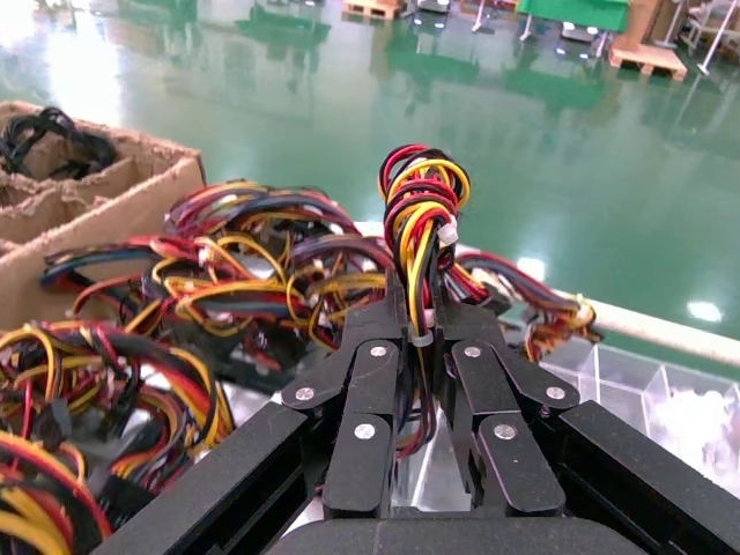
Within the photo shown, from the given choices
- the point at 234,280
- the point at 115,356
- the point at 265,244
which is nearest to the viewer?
the point at 115,356

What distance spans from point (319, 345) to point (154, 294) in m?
0.121

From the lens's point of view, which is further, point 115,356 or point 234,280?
point 234,280

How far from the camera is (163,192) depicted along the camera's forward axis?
49.5cm

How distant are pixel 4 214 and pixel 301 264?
1.006 feet

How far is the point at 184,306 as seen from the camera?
0.968ft

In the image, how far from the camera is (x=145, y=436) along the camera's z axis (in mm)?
292

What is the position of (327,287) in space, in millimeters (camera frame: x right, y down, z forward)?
(-28, 7, 333)

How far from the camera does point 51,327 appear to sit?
244mm

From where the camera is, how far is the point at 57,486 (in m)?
0.195

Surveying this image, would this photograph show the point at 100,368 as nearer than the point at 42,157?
Yes

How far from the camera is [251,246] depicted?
0.425 metres

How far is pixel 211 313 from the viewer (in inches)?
12.57

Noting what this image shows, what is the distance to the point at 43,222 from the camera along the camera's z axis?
0.482 meters

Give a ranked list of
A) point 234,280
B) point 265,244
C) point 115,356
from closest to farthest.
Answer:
point 115,356 < point 234,280 < point 265,244

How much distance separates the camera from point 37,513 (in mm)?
189

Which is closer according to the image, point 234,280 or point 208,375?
point 208,375

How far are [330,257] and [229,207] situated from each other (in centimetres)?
17.0

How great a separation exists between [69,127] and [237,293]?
1.292 ft

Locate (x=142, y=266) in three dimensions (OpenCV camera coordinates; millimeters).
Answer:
(-175, -8, 392)

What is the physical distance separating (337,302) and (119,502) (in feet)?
0.571

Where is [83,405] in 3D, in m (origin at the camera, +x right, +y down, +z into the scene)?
(-0.151, 0.067, 0.267)

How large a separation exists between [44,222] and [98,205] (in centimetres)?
5.7
